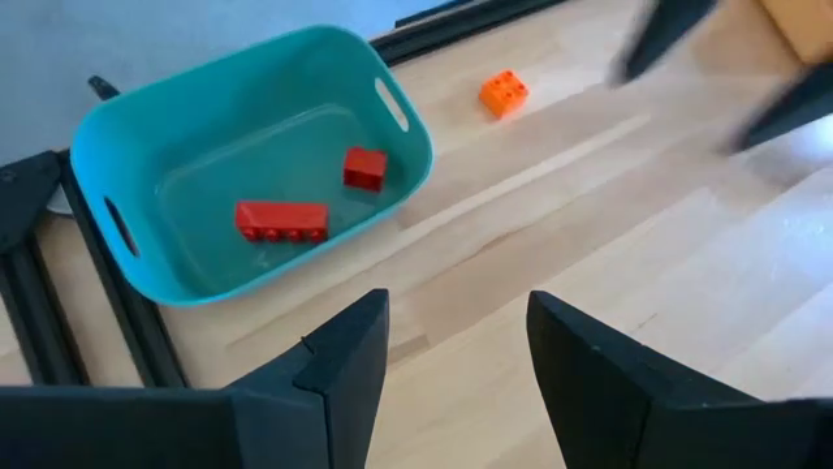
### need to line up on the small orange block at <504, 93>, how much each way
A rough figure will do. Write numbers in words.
seven centimetres to the right / five centimetres up

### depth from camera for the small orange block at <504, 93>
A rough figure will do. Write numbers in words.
thirty-nine centimetres

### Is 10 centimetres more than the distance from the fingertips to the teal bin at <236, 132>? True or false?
false

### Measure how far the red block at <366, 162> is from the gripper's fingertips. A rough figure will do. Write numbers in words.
twenty-four centimetres

